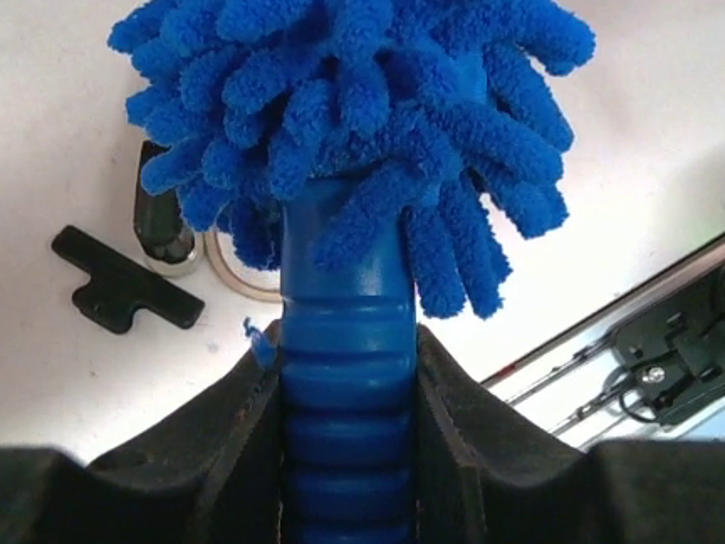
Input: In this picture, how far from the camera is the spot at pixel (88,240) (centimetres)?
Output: approximately 40.8 centimetres
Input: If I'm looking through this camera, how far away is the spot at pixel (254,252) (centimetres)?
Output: approximately 12.3 centimetres
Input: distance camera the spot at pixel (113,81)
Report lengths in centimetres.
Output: approximately 43.1 centimetres
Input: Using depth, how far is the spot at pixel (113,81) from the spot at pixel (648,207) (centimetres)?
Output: approximately 36.9 centimetres
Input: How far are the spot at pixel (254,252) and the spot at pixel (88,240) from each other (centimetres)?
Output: approximately 32.3 centimetres
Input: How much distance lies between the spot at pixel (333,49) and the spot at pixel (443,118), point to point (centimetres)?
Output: approximately 2.0 centimetres
